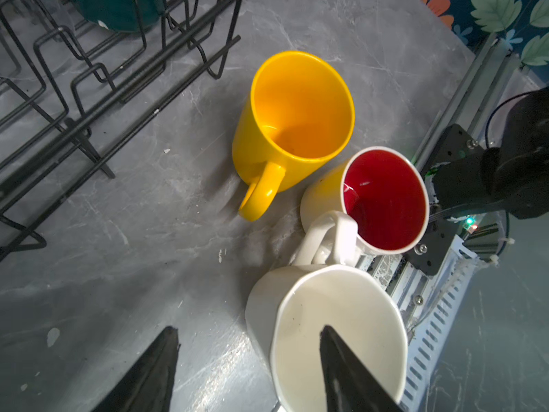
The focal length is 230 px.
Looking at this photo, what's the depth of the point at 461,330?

295 mm

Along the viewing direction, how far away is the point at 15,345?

158 mm

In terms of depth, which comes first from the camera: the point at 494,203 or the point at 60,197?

the point at 60,197

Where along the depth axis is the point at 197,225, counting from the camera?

221 mm

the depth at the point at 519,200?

218 mm

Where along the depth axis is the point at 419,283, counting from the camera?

288 mm

